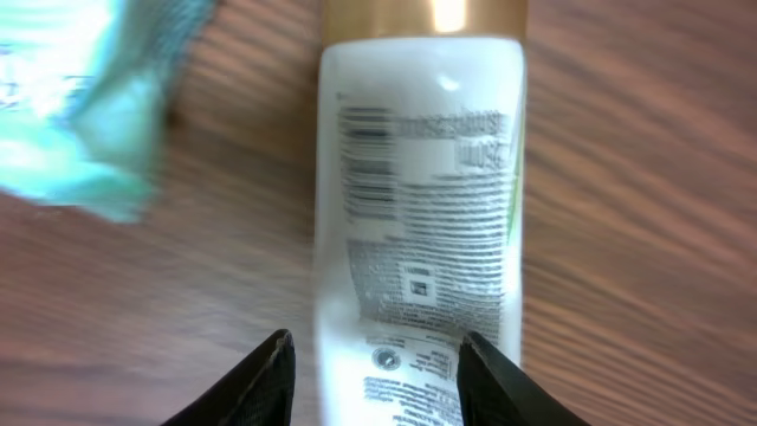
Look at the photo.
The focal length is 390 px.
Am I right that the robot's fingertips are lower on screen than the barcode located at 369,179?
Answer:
yes
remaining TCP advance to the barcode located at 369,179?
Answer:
2.3 centimeters
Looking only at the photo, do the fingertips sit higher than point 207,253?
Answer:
no
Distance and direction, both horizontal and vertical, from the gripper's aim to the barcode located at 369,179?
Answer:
left 0.1 centimeters / up 3.7 centimeters
